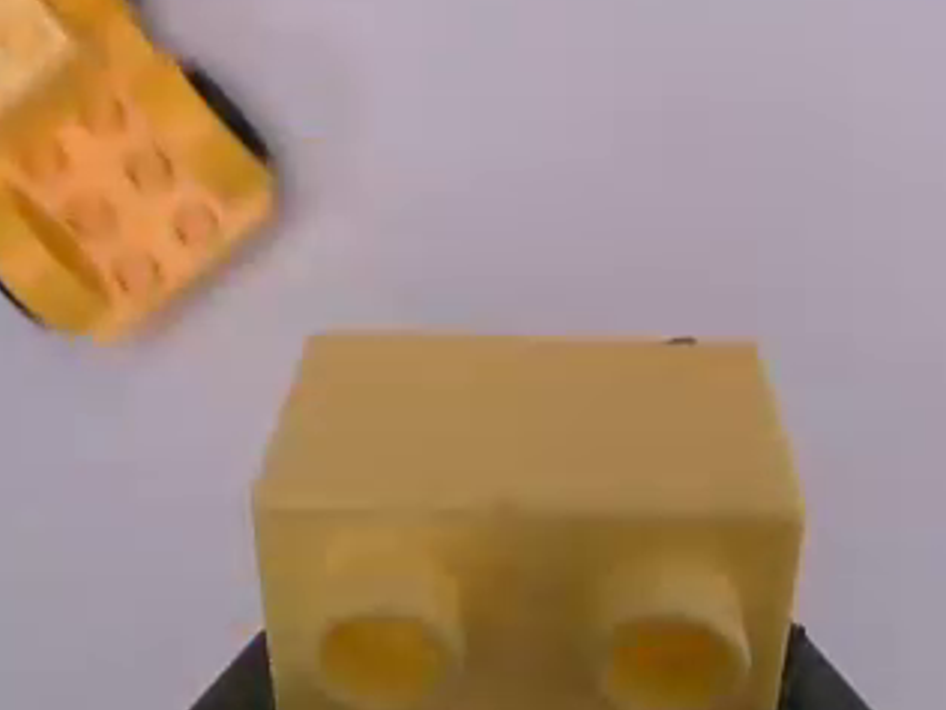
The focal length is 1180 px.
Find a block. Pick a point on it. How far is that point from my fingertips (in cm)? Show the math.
Where the fingertips would meet: at (530, 684), depth: about 9.5 cm
Block: at (528, 540), depth: about 6.8 cm
Forward = object depth - fingertip depth = 6.8 - 9.5 = -2.7 cm
Right of the fingertips: about 0.0 cm
Down from the fingertips: about -1.8 cm
Total distance = sqrt(forward^2 + right^2 + down^2) = sqrt((-2.7)^2 + 0.0^2 + (-1.8)^2) = 3.2 cm
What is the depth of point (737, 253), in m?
0.275
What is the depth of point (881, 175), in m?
0.277
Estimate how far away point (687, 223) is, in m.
0.274
